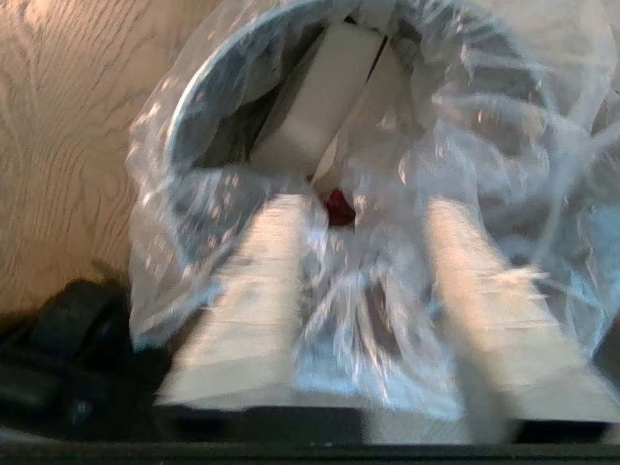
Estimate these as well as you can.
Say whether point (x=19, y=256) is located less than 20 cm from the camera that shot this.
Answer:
No.
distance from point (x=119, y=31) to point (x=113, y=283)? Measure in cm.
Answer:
30.9 cm.
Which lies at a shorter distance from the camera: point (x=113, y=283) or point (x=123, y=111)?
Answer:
Point (x=123, y=111).
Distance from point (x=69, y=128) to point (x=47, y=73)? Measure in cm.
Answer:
6.0 cm.
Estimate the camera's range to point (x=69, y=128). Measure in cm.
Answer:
49.2 cm.
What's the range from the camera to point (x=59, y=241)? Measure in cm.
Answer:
54.6 cm.
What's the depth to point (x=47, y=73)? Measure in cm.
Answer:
47.0 cm.
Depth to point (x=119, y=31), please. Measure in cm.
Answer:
45.0 cm.
